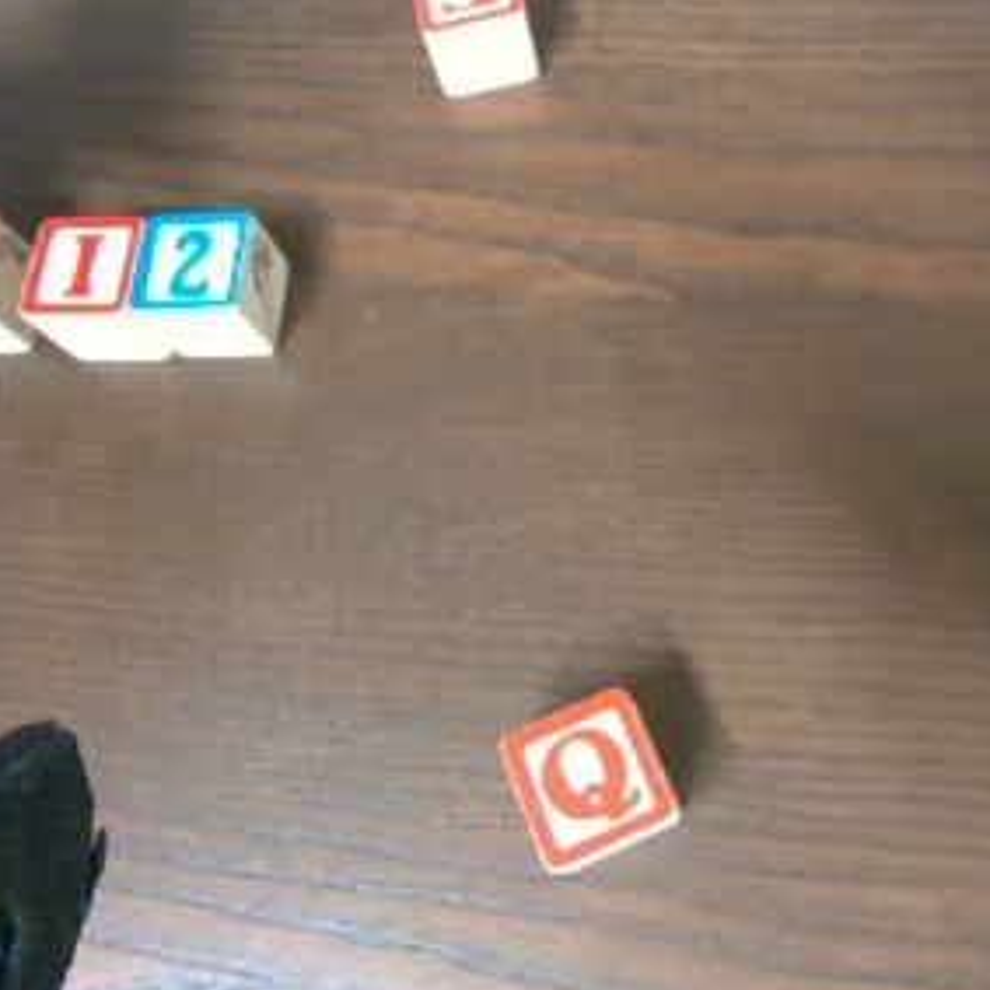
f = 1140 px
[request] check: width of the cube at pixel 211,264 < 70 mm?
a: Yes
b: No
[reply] a
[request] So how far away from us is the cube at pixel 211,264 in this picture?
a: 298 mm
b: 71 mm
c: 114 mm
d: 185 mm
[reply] a
